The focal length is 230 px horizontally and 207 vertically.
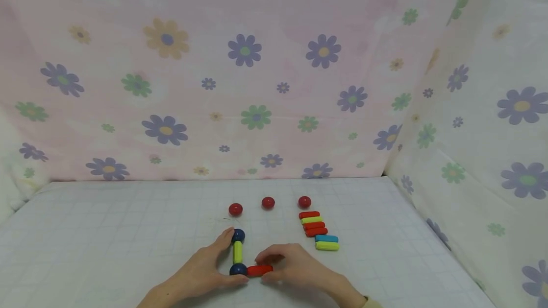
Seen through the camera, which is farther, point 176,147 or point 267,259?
point 176,147

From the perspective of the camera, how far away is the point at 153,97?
1.529ft

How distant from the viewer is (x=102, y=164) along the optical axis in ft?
1.952

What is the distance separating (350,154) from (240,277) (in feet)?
1.499

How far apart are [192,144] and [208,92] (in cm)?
16.1

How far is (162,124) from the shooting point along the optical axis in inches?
20.33

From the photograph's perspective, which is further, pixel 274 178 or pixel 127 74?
pixel 274 178

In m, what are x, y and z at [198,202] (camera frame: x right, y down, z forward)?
(-0.198, 0.142, 0.598)

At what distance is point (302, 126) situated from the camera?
1.885ft

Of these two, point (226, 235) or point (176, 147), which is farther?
point (176, 147)

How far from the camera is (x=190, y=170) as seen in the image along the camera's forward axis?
637mm

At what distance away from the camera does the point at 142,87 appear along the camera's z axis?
45.2cm

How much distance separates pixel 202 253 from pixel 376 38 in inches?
22.22

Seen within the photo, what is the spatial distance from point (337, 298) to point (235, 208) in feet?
0.998

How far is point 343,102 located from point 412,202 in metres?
0.381

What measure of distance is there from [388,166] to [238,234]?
0.553 m

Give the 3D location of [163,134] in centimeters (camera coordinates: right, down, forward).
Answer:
(-25.6, -5.1, 53.8)

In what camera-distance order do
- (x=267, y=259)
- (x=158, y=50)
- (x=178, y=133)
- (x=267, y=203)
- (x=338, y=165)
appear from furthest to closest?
(x=338, y=165), (x=267, y=203), (x=178, y=133), (x=267, y=259), (x=158, y=50)

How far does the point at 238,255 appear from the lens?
465mm

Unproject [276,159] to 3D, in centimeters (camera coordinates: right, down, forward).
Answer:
(0.7, 1.7, 64.2)

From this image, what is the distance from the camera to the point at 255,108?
1.711ft

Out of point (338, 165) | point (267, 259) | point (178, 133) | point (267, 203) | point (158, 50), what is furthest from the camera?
point (338, 165)

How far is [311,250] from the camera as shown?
51.0 centimetres
